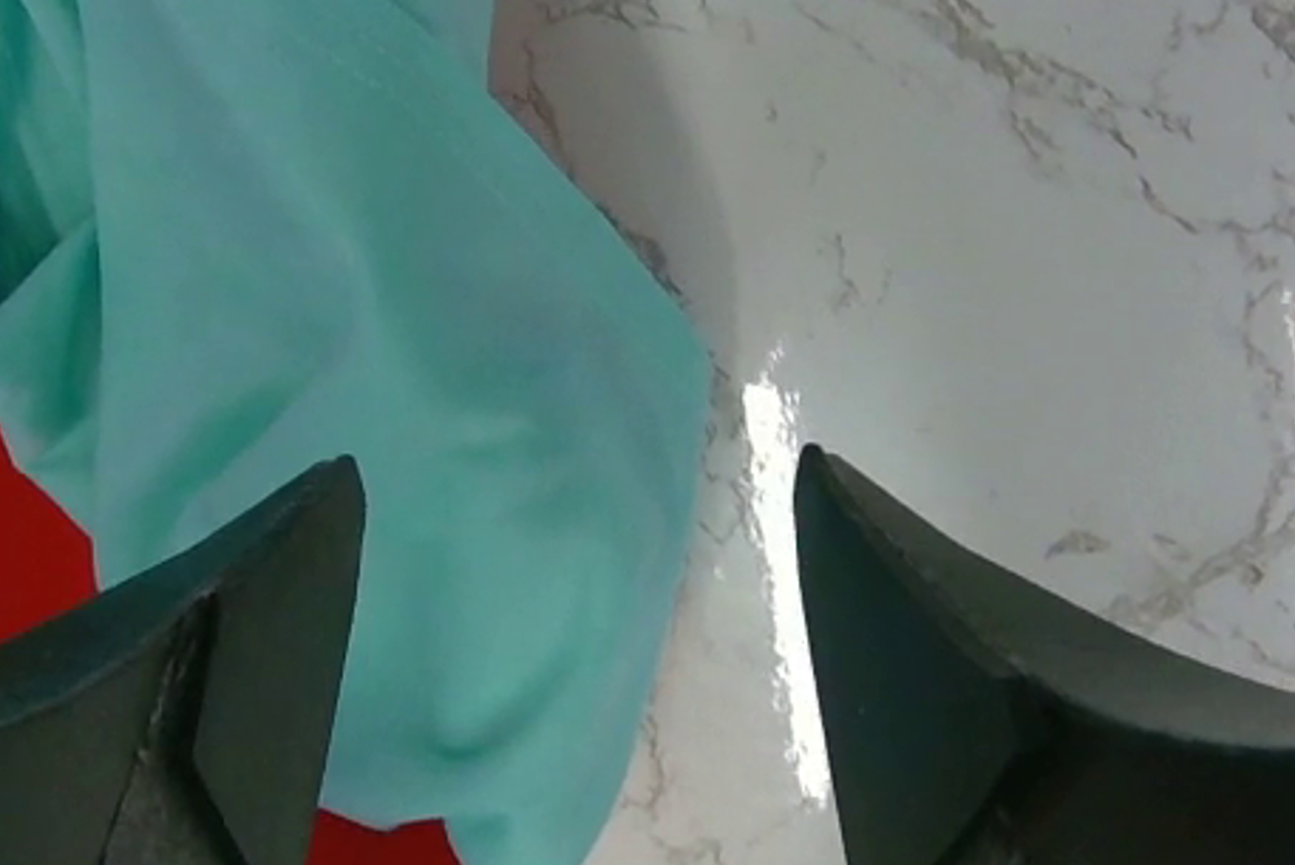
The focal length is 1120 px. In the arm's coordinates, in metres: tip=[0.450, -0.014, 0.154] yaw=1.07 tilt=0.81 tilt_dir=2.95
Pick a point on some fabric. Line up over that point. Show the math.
Fabric: pixel (239, 236)
Spot straight below the gripper: (746, 355)
Offset right in the image: about -0.094 m
Offset up in the image: about 0.031 m
Image right, in the arm's axes = (cos(yaw), sin(yaw)) = (cos(1.07), sin(1.07)) = (0.480, 0.877)
Image up, in the arm's axes = (-sin(yaw), cos(yaw)) = (-0.877, 0.480)
Move = offset right * image right + offset up * image up = -0.094 * (0.480, 0.877) + 0.031 * (-0.877, 0.480) = (-0.072, -0.068) m
Target = tip + move = (0.450, -0.014) + (-0.072, -0.068) = (0.378, -0.082) m
Length of the move = sqrt((-0.072)^2 + (-0.068)^2) = 0.099 m
Lined up already (within 0.02 m)? 0.099 >= 0.02, so no
